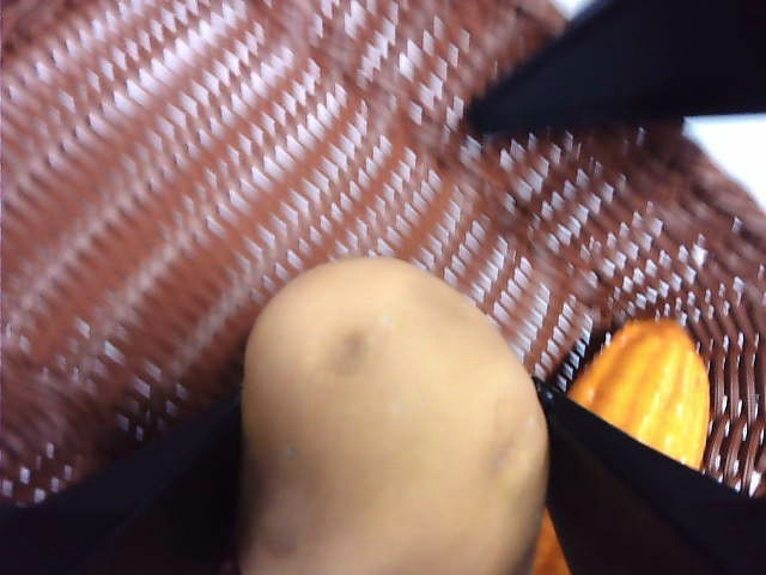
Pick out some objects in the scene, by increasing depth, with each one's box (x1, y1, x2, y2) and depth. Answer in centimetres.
1. orange gourd: [534, 319, 710, 575]; 16.1 cm
2. brown woven basket: [0, 0, 766, 502]; 17.7 cm

